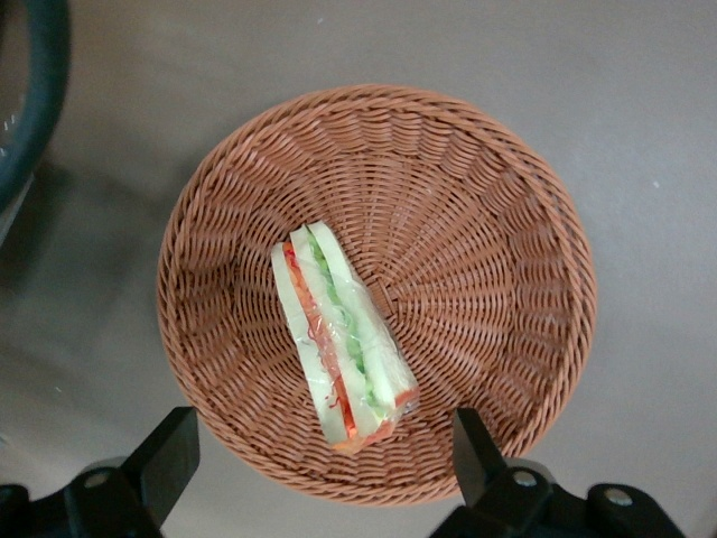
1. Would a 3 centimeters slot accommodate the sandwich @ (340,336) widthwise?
No.
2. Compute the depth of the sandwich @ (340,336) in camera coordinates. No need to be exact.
25 centimeters.
